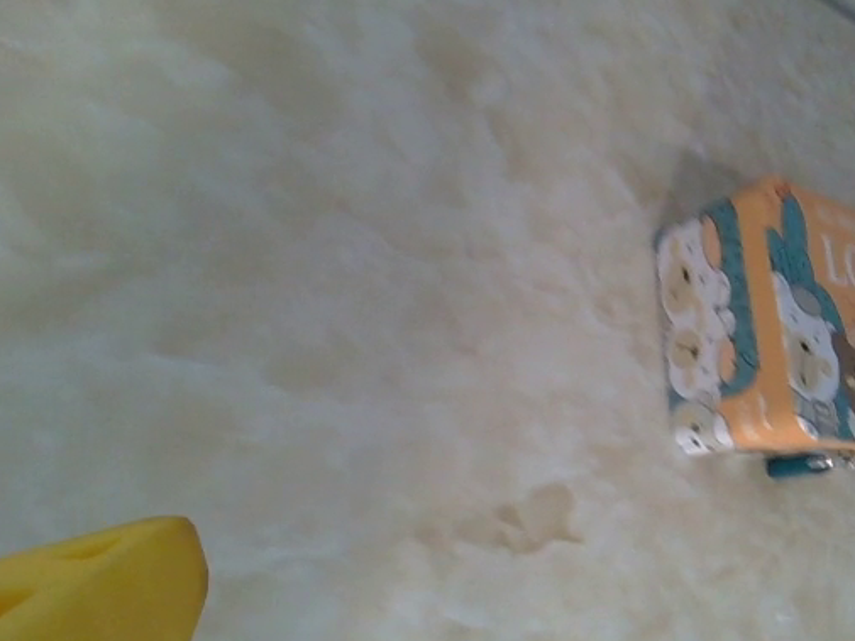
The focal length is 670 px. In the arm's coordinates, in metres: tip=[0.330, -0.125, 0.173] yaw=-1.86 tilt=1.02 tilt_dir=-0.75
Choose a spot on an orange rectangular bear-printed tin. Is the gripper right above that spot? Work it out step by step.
Orange rectangular bear-printed tin: pixel (808, 340)
Where the gripper would land: (244, 579)
Error right in the image ~ 0.206 m
Error up in the image ~ 0.103 m
Image right, in the arm's axes = (cos(yaw), sin(yaw)) = (cos(-1.86), sin(-1.86)) = (-0.285, -0.958)
Image up, in the arm's axes = (-sin(yaw), cos(yaw)) = (0.958, -0.285)
Move = error right * image right + error up * image up = 0.206 * (-0.285, -0.958) + 0.103 * (0.958, -0.285) = (0.040, -0.227) m
Target = tip + move = (0.330, -0.125) + (0.040, -0.227) = (0.370, -0.352) m
Distance to move = sqrt(0.040**2 + (-0.227)**2) = 0.230 m
Lined up (within 0.02 m)? 0.230 >= 0.02, so no
